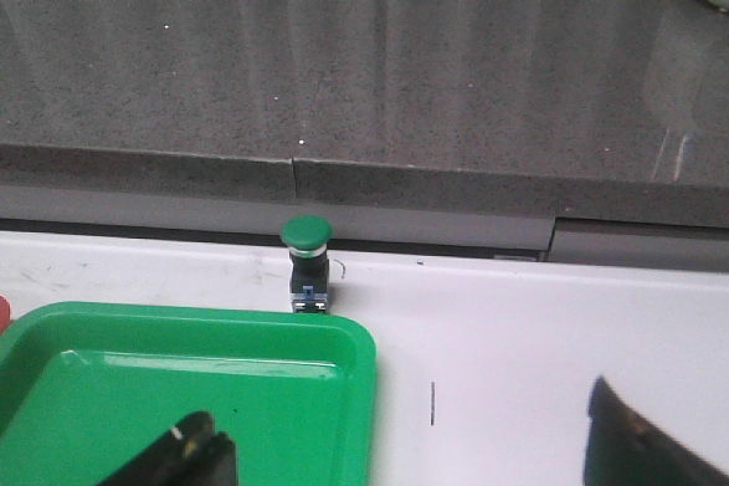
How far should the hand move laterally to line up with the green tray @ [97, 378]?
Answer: Looks like 216 mm to the left.
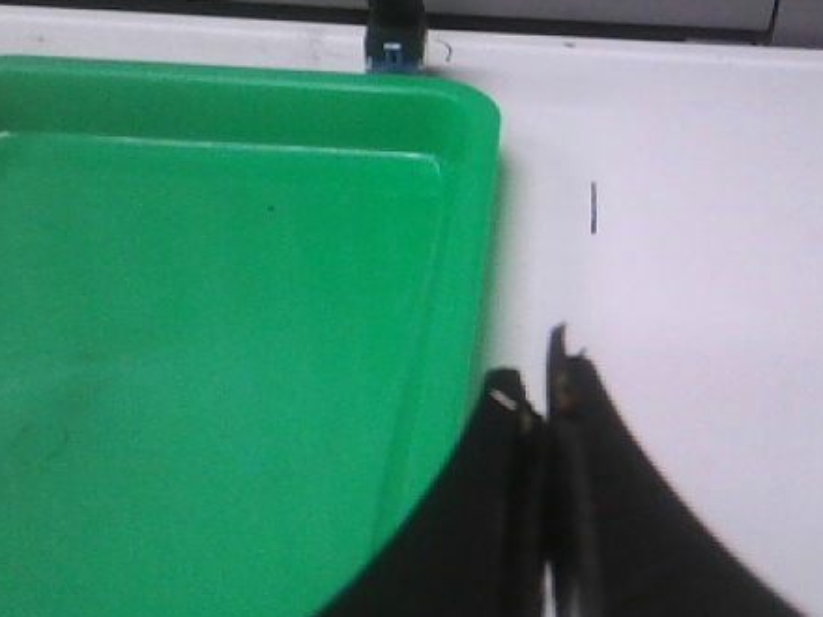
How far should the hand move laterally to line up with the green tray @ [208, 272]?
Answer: Looks like 125 mm to the left.
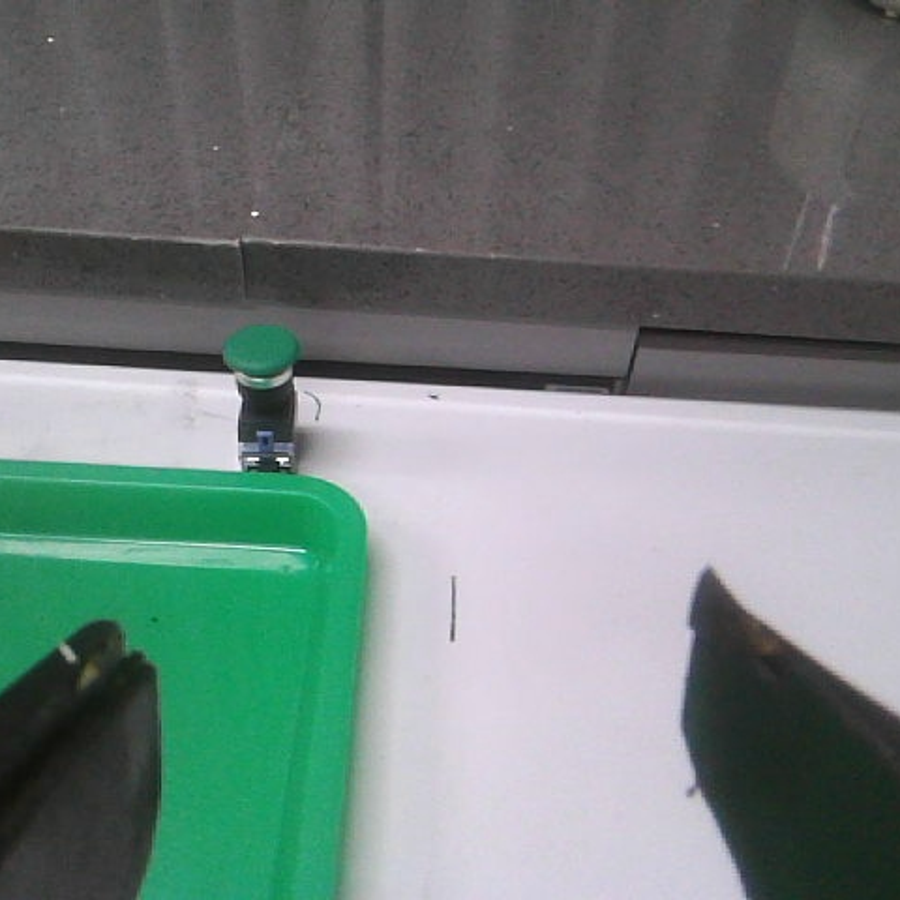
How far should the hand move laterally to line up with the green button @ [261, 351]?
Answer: Looks like 71 mm to the left.
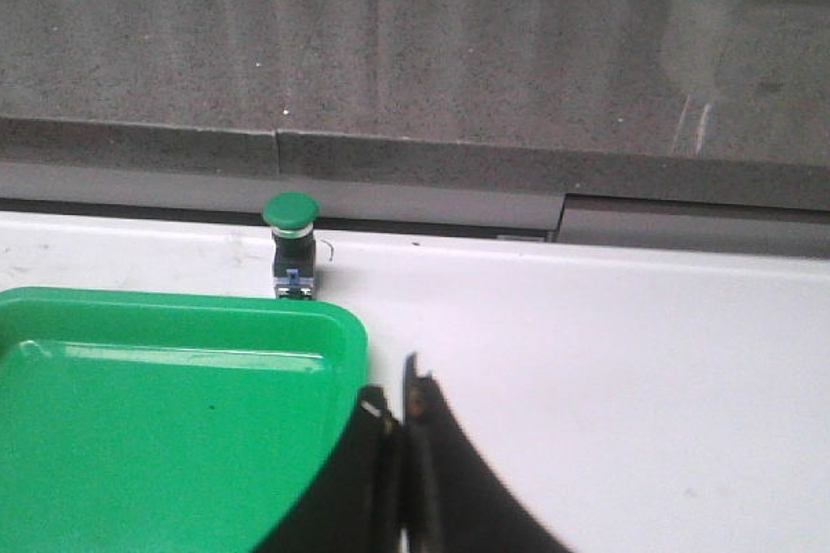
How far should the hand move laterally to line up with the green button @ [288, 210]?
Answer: Looks like 73 mm to the left.
